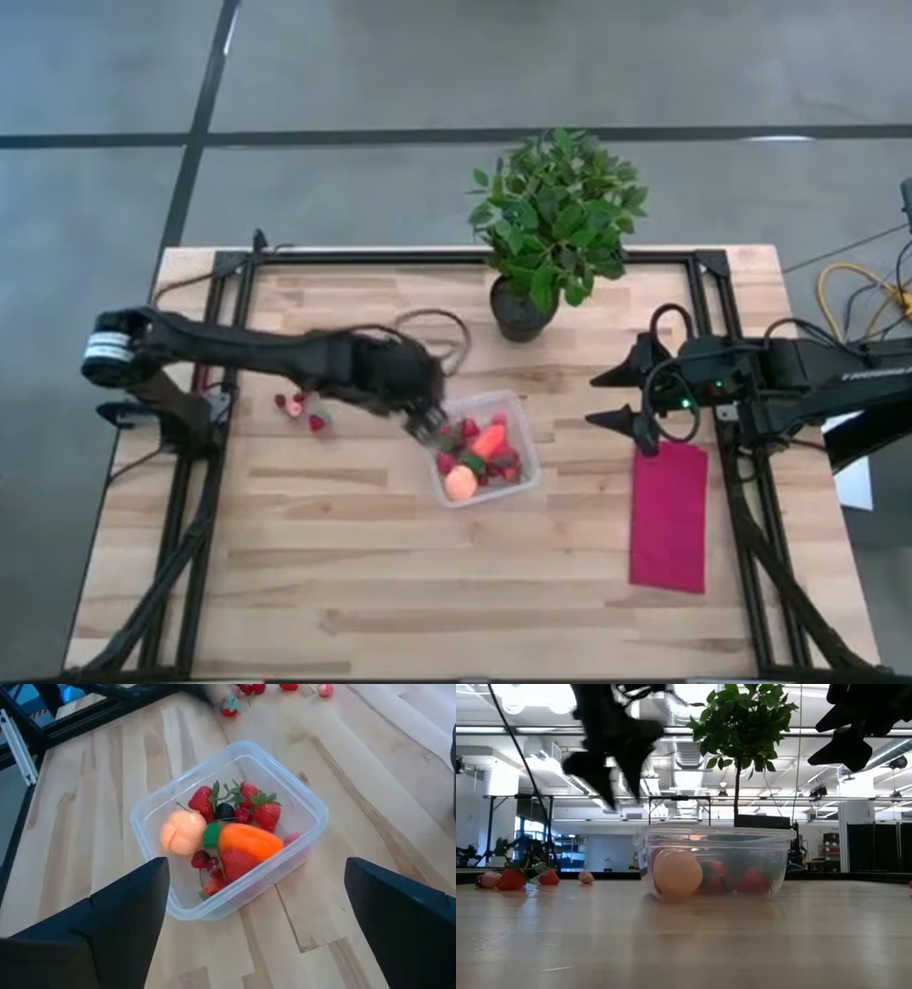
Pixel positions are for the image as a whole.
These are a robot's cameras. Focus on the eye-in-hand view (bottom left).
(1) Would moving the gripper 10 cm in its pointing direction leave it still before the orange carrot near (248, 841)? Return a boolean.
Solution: True
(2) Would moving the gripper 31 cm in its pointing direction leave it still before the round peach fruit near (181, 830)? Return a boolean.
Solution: False
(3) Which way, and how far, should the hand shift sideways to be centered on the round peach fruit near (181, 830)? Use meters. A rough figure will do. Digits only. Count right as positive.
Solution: -0.07
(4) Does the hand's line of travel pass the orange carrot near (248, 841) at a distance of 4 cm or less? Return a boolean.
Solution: False
